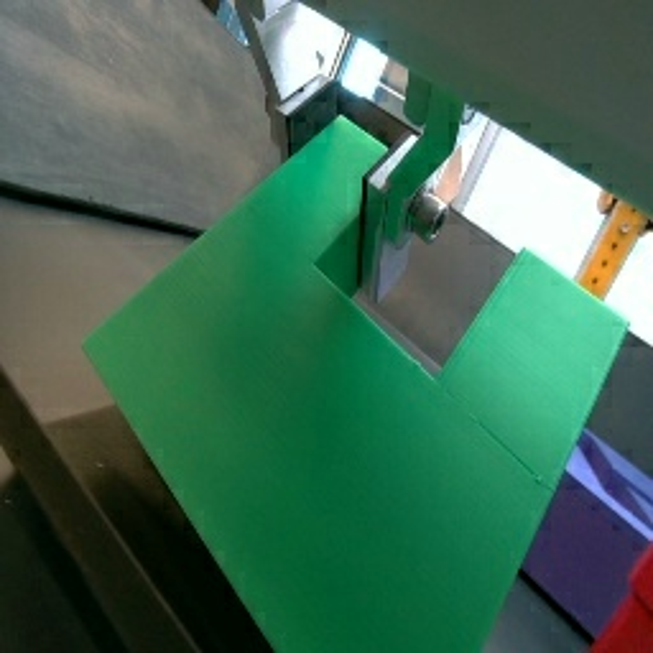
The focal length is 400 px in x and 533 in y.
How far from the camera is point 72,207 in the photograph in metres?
0.26

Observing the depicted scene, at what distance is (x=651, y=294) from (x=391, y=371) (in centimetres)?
57.5

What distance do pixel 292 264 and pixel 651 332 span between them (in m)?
0.57

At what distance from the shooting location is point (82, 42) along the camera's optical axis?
276mm

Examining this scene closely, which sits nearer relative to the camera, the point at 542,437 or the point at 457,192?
the point at 542,437

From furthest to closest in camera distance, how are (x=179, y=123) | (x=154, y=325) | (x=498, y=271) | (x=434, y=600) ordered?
1. (x=498, y=271)
2. (x=179, y=123)
3. (x=154, y=325)
4. (x=434, y=600)

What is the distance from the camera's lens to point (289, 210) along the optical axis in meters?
0.12

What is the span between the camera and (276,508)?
0.09 m

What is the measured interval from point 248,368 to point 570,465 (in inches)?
8.38

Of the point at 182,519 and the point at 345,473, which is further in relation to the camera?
the point at 182,519

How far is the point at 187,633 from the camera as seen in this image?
0.303 ft

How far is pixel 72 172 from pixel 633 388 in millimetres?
574

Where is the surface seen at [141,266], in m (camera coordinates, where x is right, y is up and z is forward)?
(-0.114, 0.029, 0.254)

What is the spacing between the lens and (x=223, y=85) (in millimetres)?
438

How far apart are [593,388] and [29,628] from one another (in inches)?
5.39

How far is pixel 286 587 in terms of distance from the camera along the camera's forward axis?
80 mm

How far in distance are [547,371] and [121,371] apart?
0.349 feet

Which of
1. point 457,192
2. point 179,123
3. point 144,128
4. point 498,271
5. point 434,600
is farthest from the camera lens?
point 457,192

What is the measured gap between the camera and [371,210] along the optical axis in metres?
0.12

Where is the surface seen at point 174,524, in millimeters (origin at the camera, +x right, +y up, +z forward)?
(-43, -44, 116)

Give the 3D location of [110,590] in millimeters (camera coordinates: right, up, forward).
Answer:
(-49, -46, 92)

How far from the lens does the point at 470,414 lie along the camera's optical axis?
9.5 centimetres

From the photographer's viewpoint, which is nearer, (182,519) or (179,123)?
(182,519)
